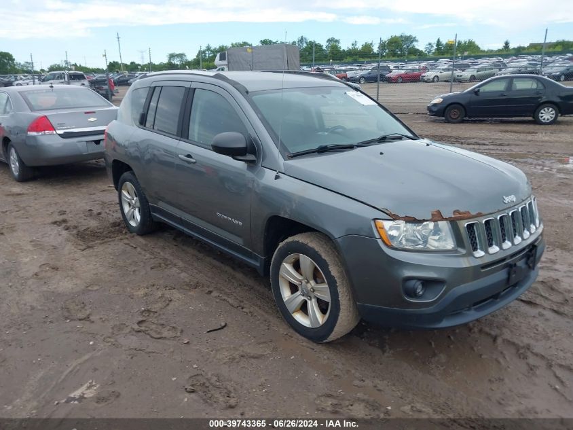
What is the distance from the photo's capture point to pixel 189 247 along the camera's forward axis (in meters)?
5.39

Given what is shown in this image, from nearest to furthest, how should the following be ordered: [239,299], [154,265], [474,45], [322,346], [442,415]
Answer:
[442,415] → [322,346] → [239,299] → [154,265] → [474,45]

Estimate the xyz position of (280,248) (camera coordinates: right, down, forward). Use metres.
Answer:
(-0.04, 0.25, 3.56)

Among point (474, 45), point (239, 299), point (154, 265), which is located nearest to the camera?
point (239, 299)

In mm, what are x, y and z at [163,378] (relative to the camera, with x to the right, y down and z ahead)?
(-803, 1068, 3169)

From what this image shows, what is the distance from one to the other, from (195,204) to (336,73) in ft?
115

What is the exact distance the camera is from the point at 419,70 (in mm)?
37056

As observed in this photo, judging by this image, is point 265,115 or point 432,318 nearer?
point 432,318

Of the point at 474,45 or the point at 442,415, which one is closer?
the point at 442,415

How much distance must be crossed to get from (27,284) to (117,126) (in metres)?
2.06

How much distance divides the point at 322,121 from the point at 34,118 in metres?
5.94

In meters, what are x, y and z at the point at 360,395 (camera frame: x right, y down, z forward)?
(0.46, 1.11, 2.98)

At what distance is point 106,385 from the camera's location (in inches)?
122

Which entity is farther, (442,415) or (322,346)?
(322,346)

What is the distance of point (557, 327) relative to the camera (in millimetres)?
3653

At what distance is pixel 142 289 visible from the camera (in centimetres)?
443

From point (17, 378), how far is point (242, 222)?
188 cm

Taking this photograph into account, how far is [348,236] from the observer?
9.95 feet

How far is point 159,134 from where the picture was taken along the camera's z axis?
4.87 m

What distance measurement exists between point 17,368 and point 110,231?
289cm

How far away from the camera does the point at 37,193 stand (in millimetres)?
7905

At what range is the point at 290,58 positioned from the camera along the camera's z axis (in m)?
20.0

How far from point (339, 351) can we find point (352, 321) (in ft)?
0.97
